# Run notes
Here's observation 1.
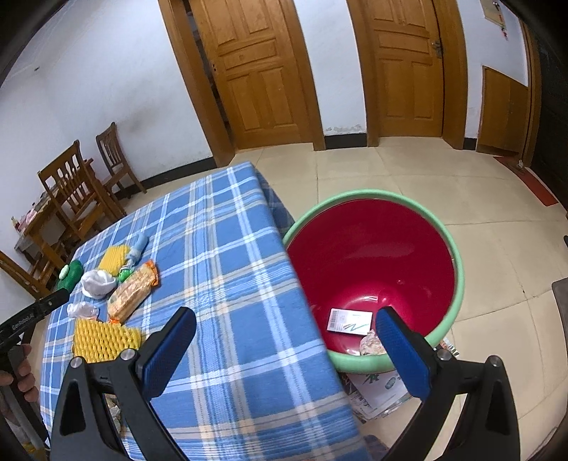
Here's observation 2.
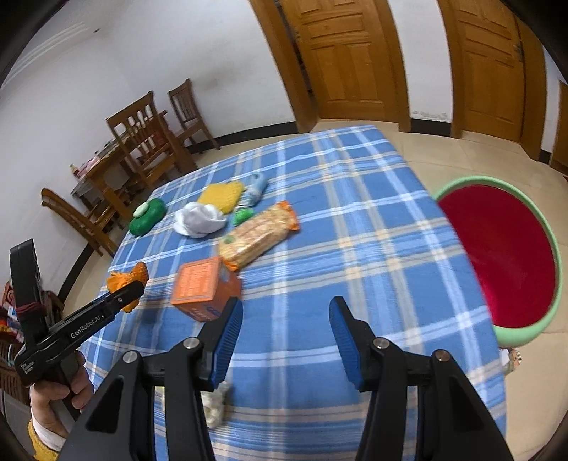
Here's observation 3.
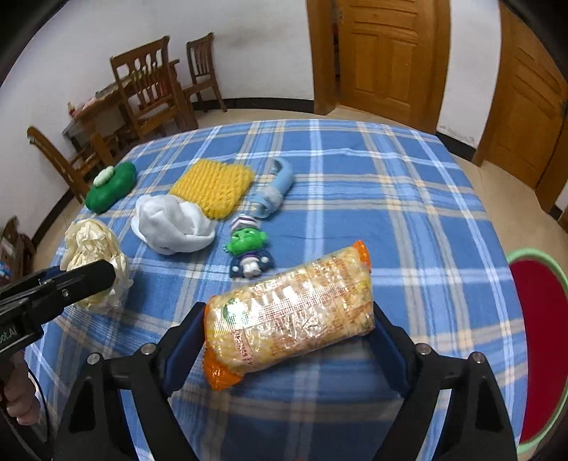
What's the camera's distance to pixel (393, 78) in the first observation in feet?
About 4.1 ft
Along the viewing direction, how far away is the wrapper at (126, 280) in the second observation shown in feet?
About 0.7 ft
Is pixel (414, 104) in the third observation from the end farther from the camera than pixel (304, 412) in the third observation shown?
Yep
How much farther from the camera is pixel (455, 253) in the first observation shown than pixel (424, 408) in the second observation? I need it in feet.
0.5 ft
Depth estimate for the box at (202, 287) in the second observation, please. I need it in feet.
About 0.6 ft
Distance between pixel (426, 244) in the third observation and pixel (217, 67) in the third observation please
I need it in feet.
About 7.8 ft
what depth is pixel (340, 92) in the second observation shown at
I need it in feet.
About 5.1 ft
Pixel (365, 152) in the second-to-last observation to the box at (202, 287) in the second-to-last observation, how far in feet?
About 1.0 ft
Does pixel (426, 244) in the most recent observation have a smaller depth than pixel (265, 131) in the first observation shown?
Yep
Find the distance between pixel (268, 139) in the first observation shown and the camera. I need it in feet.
About 6.3 ft
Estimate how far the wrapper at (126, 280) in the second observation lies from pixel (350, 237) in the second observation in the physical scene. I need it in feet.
About 0.8 ft
